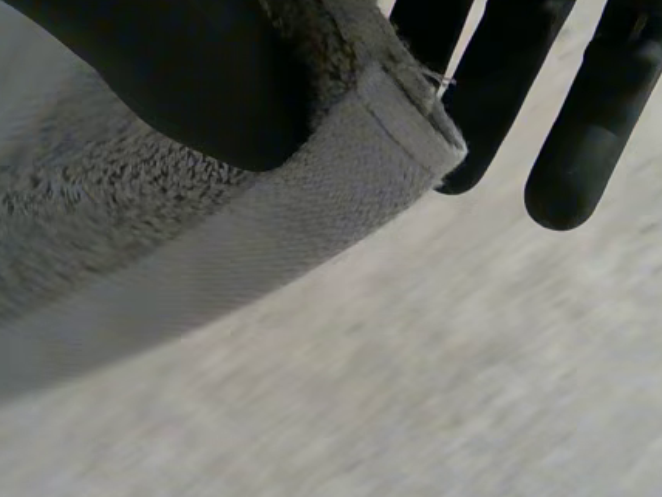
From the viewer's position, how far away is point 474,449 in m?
0.64

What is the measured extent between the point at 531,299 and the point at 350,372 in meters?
0.21

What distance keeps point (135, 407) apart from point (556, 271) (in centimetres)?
44.5

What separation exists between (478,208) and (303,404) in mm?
263

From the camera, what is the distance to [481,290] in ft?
2.08

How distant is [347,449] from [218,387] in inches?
5.52

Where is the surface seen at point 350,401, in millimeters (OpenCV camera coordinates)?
(20, 147, 599)

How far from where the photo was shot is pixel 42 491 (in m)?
0.53

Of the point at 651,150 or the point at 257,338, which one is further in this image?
the point at 651,150

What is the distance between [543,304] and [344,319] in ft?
0.75

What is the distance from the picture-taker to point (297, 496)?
589 millimetres

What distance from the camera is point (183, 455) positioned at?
1.831ft

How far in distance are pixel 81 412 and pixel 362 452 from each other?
25.8cm

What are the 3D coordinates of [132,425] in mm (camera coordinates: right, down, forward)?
(-169, 151, 544)

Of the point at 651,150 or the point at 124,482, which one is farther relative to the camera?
the point at 651,150

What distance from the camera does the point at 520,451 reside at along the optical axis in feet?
2.15

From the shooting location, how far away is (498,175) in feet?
2.08

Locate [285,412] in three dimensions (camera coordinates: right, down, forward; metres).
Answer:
(-0.041, 0.152, 0.582)

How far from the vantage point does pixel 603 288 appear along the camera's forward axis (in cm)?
67.9

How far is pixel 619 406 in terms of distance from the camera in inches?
27.25
